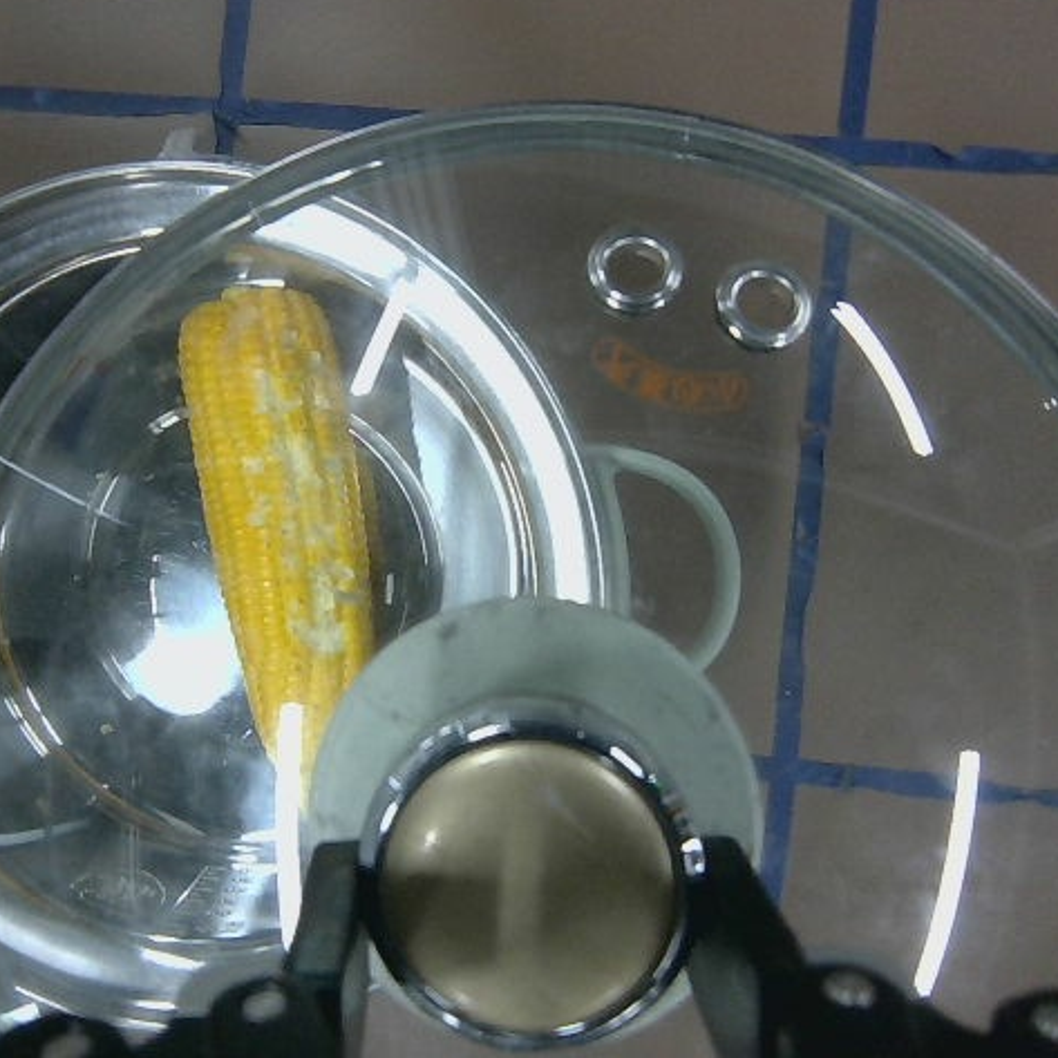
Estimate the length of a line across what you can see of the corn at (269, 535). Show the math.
Physical size ≈ 4.2 cm
Endpoints: (213, 546), (362, 518)
Size in pixels = √((362 − 213)² + (546 − 518)²) = 152 px
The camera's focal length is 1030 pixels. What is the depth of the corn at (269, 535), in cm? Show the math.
Depth = focal length × physical size ÷ size in pixels = 1030 × 4.2 ÷ 152 = 28.5 cm
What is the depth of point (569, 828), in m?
0.137
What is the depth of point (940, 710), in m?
0.396
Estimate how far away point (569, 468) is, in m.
0.277
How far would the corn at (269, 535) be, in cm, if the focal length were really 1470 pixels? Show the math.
Depth = focal length × physical size ÷ size in pixels = 1470 × 4.2 ÷ 152 = 40.6 cm
